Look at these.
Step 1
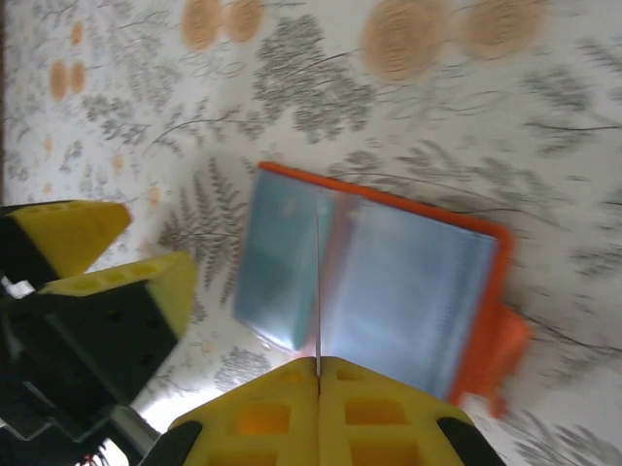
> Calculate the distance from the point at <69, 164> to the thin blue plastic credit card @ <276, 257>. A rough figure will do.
Approximately 28 cm
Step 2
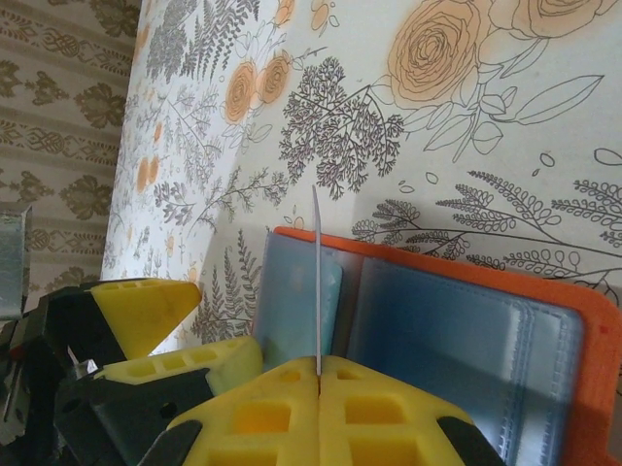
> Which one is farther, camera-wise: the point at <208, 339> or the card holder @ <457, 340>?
The point at <208, 339>
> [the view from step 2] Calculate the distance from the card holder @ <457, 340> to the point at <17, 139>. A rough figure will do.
Approximately 63 cm
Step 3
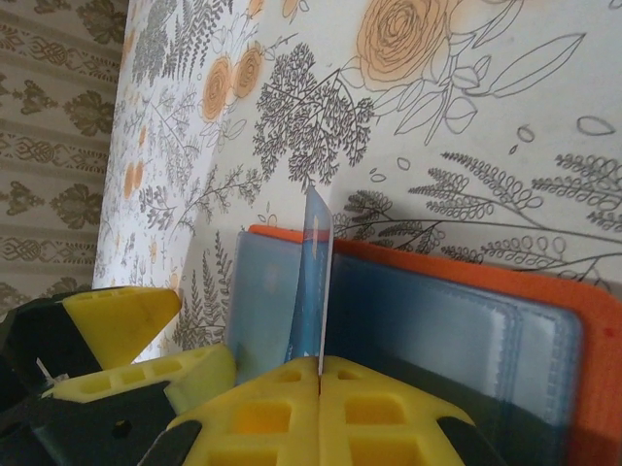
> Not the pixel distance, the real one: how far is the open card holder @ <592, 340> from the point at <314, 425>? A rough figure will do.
Approximately 5 cm
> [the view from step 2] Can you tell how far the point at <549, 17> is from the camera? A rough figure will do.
Approximately 10 cm
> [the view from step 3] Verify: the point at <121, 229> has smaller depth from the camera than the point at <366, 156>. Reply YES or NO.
NO
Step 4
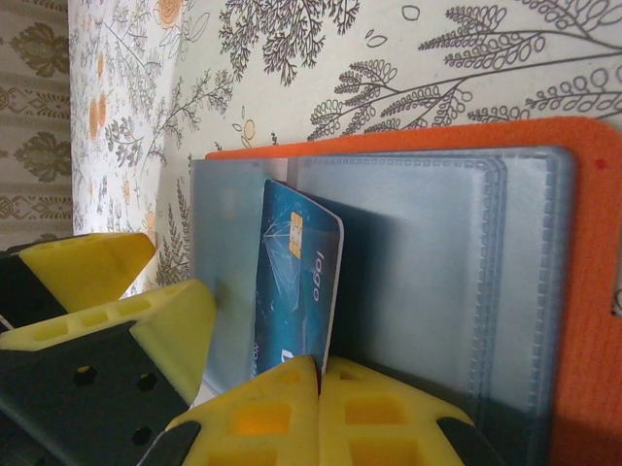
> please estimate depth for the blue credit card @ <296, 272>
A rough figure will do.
Approximately 10 cm
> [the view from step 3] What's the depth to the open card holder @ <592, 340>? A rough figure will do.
Approximately 7 cm
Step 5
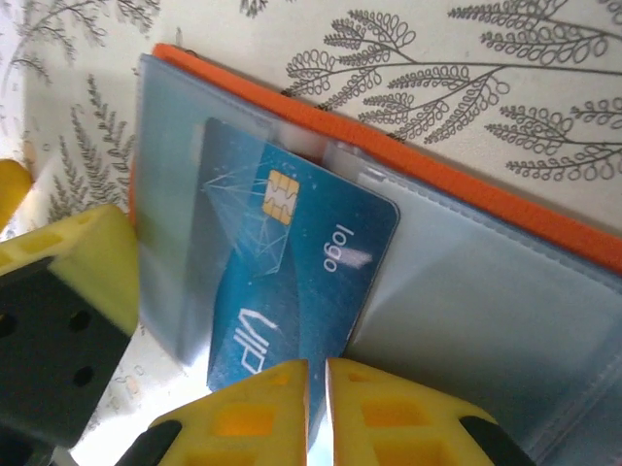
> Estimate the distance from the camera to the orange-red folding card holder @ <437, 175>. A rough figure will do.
Approximately 7 cm
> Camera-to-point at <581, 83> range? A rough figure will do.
Approximately 6 cm
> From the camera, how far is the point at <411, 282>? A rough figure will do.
Approximately 8 cm
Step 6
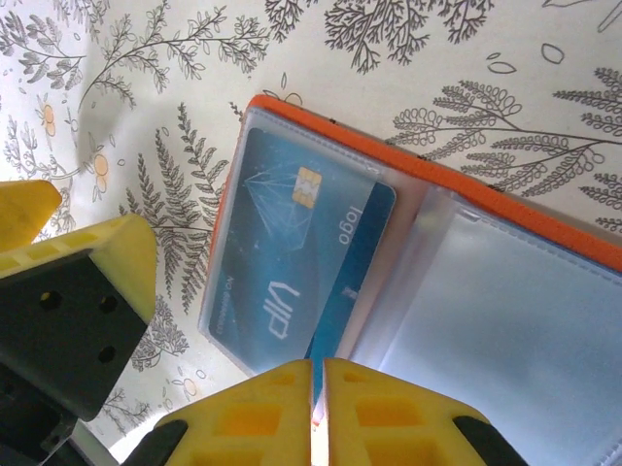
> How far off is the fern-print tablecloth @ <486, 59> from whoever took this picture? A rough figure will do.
Approximately 9 cm
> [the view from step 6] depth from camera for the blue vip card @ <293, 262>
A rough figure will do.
Approximately 12 cm
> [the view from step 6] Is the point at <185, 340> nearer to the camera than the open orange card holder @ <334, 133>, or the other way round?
The open orange card holder @ <334, 133>
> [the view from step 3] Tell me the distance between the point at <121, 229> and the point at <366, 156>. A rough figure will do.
Approximately 36 cm
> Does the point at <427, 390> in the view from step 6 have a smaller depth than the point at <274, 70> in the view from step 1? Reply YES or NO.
YES
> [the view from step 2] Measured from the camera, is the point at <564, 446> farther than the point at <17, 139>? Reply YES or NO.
NO
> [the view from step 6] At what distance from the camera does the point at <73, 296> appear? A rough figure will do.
Approximately 11 cm
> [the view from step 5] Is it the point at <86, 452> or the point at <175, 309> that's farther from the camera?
The point at <86, 452>
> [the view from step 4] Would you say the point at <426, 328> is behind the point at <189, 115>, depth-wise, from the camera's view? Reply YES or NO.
NO
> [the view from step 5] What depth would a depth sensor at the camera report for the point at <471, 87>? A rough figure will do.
Approximately 7 cm
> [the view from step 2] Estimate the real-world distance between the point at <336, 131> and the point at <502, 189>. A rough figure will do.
Approximately 8 cm
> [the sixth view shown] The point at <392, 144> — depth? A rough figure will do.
Approximately 11 cm
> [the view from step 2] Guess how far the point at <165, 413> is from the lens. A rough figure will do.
Approximately 13 cm
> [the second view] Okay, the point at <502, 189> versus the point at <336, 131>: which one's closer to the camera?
The point at <502, 189>
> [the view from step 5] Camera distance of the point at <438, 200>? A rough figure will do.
Approximately 7 cm
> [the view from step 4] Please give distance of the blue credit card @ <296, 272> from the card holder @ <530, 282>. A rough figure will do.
Approximately 5 cm
